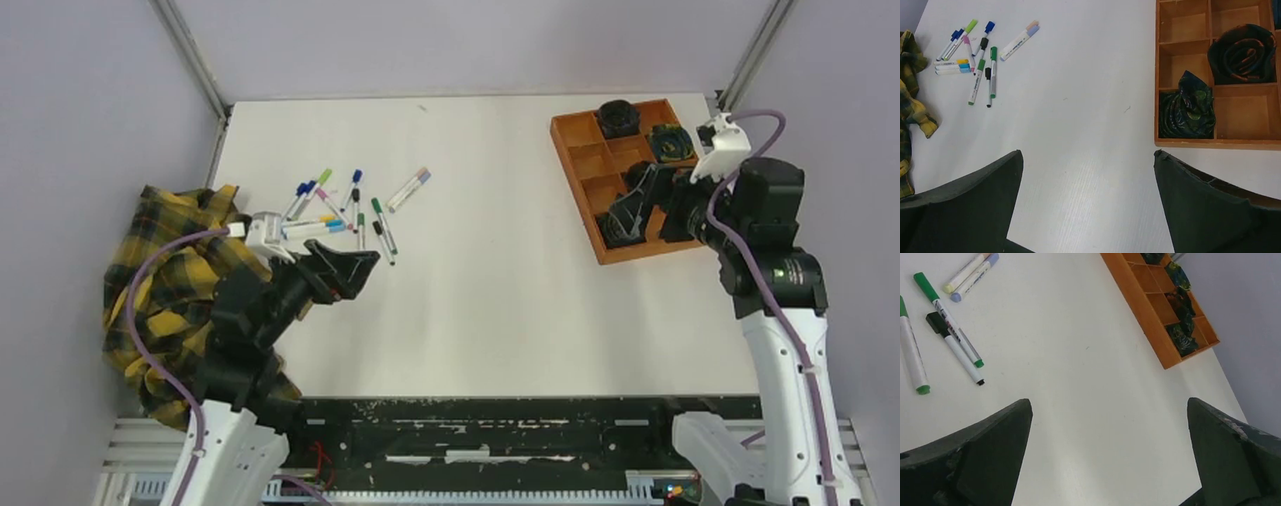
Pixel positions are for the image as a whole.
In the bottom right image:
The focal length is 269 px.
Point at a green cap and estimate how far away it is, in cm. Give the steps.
Pixel: (925, 286)
Edge pixels: (916, 274), (935, 299)
Apparent size = √((935 - 916)² + (299 - 274)²) = 31 px
Physical size ≈ 3.8 cm
Distance = focal length · physical size / apparent size = 269 · 3.8 / 31 = 33.0 cm
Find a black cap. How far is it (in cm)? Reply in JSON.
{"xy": [934, 322], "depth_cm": 31.5}
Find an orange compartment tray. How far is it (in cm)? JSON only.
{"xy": [1138, 307], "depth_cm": 61.1}
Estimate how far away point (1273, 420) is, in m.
0.790
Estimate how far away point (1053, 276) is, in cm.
49.9
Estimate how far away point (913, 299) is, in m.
0.318
